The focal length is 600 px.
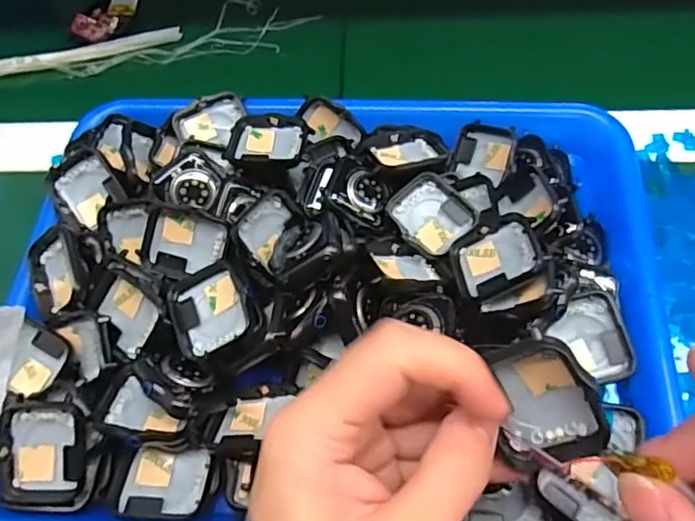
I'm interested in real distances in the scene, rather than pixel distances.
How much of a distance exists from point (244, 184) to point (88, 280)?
0.093 m

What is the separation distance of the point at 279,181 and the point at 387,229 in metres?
0.069

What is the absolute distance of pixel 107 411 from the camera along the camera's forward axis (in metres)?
0.282

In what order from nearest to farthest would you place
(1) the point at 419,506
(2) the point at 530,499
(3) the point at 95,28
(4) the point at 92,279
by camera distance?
(1) the point at 419,506 < (2) the point at 530,499 < (4) the point at 92,279 < (3) the point at 95,28

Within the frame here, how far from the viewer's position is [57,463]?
0.283m

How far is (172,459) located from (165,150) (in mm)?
172

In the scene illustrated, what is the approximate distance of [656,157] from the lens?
14.13 inches

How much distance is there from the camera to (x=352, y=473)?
0.183 meters

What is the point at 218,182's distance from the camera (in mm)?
329

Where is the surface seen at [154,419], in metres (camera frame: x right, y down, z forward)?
(-0.089, 0.073, 0.285)

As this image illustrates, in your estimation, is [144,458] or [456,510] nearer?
[456,510]

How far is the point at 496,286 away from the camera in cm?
28.8

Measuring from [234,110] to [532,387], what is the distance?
24.5cm

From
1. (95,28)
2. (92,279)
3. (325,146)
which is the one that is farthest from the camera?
(95,28)

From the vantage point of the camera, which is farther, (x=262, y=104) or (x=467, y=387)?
(x=262, y=104)

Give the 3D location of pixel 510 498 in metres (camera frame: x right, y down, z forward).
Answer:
(0.076, 0.109, 0.279)

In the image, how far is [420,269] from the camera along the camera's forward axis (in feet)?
1.037

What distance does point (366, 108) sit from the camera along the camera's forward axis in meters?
0.353

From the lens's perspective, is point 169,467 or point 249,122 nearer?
point 169,467

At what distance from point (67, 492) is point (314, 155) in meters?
0.209

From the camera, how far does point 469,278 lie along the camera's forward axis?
29.8 centimetres

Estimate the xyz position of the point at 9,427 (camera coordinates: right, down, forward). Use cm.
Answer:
(-15.1, 7.4, 27.8)

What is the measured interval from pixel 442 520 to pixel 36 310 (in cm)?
24.0
